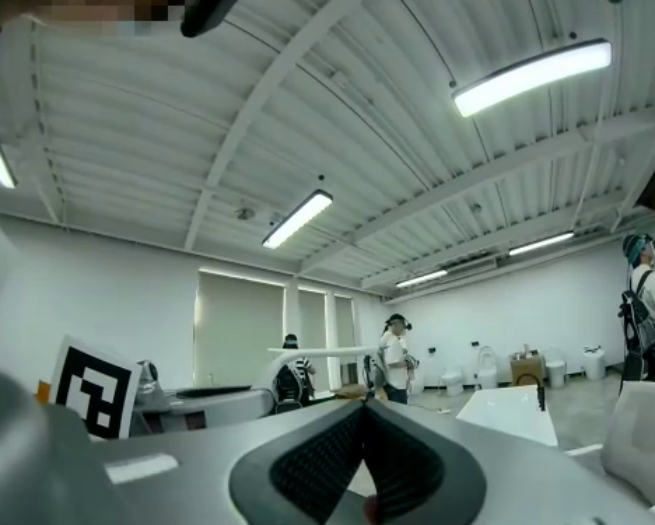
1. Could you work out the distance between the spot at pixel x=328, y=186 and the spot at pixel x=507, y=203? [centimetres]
233.6 cm.
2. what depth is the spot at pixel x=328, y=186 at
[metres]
2.201 m.
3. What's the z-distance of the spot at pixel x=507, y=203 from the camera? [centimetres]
219.4 cm.
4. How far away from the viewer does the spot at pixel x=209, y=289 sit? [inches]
120.2 in.
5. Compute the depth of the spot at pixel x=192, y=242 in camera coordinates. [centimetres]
262.6 cm.
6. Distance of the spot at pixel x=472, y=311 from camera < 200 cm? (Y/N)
N.
